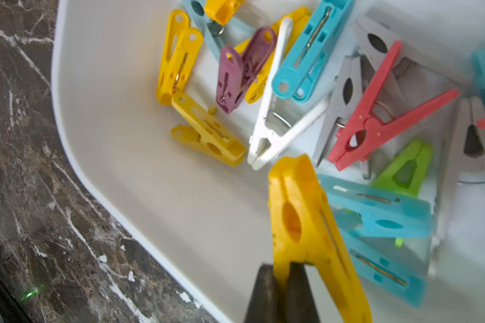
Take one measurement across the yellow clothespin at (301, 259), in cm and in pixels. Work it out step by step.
True span: about 2.3 cm
Edge pixels: (273, 270), (344, 243)
Apparent span = sqrt((344 - 273)^2 + (270 - 243)^2) = 76 px
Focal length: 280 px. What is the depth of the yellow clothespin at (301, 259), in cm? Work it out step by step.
Distance from the camera = focal length * true span / apparent span = 280 * 2.3 / 76 = 8.5 cm
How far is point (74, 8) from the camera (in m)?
0.134
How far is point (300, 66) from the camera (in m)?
0.126
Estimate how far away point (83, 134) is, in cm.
15.0
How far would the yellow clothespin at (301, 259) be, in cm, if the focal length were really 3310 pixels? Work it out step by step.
Distance from the camera = focal length * true span / apparent span = 3310 * 2.3 / 76 = 100.2 cm
